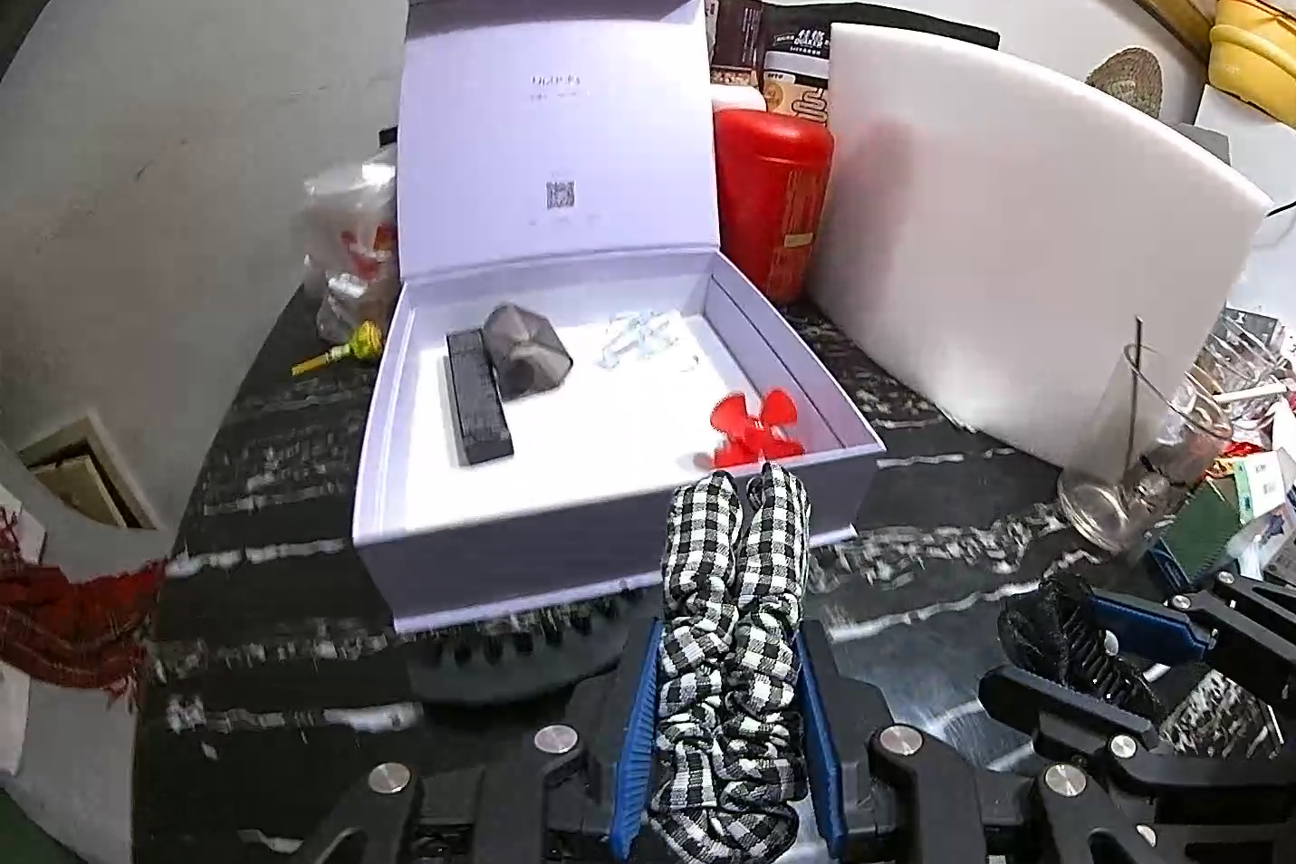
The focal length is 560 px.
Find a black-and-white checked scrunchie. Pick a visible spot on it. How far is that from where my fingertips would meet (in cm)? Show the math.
Where the fingertips would meet: pixel (721, 634), depth: about 13.1 cm
Black-and-white checked scrunchie: pixel (734, 629), depth: about 11.1 cm
Ahead = object depth - fingertip depth = 11.1 - 13.1 = -2.0 cm
Right of the fingertips: about 0.3 cm
Down from the fingertips: about -0.6 cm
Distance = sqrt(ahead^2 + right^2 + down^2) = sqrt((-2.0)^2 + 0.3^2 + (-0.6)^2) = 2.1 cm
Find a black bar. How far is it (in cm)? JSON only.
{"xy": [477, 396], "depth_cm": 28.4}
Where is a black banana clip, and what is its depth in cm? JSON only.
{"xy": [533, 647], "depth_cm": 19.6}
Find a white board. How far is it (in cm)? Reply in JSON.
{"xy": [1023, 240], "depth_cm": 27.4}
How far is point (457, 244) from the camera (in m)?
0.31
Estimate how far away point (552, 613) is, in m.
0.22
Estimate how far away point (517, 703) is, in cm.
18.2
